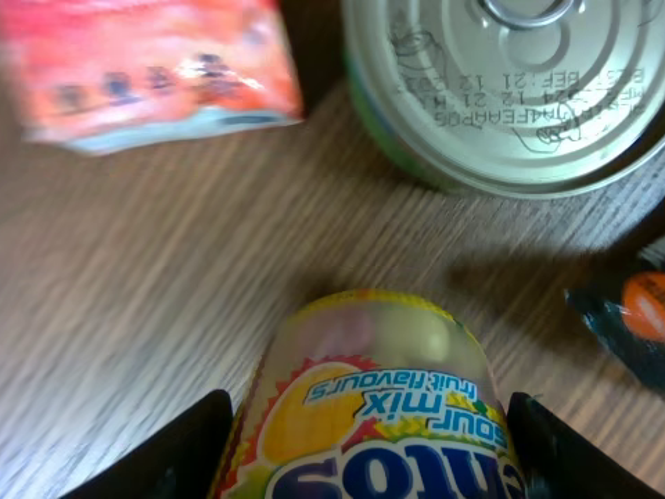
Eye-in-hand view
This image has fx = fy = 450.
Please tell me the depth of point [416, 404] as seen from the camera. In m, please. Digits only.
0.069
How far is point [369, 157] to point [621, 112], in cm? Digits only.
6.2
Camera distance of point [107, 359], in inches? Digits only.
5.1
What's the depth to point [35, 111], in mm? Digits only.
90
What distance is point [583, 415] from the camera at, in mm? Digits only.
132
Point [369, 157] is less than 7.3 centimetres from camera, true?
No
